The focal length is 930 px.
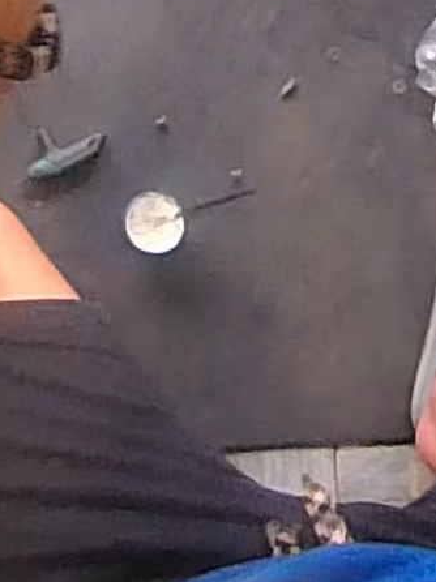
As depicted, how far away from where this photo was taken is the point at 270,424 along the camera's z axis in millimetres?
884

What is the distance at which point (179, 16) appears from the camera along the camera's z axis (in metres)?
0.853

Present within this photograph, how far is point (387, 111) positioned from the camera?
0.891m

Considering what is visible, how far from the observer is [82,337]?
0.654 meters

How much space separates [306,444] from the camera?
2.950 ft

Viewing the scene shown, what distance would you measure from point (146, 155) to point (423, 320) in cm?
30.5

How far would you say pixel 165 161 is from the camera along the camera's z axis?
866mm

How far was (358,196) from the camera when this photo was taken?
890 millimetres

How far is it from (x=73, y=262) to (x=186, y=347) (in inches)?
5.20

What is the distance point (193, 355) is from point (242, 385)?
0.053 metres

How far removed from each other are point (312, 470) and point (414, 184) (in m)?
0.291

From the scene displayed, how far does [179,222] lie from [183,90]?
12.7cm

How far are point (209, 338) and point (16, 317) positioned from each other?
0.296 m

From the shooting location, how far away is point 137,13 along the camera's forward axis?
33.26 inches

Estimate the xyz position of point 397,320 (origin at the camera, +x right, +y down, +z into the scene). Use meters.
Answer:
(0.169, 0.027, 0.895)

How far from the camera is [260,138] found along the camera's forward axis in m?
0.875

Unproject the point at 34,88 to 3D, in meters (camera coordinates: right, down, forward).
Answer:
(-0.167, -0.185, 0.829)

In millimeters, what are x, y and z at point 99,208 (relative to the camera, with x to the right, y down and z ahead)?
(-111, -77, 861)
